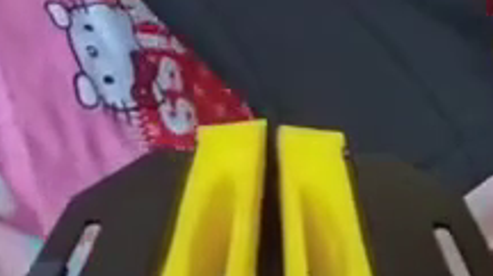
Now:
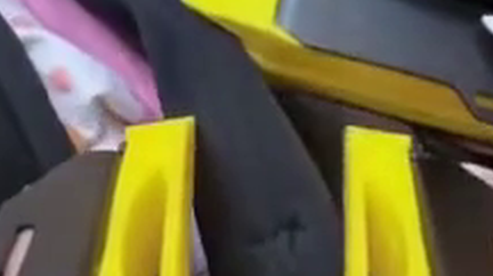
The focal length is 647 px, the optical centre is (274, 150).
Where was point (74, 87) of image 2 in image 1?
out of view
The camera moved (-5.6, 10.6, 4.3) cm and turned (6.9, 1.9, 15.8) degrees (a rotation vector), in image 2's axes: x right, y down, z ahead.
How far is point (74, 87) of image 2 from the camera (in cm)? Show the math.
In image 1: out of view, so can't triangulate
Depth ≈ 21.2 cm
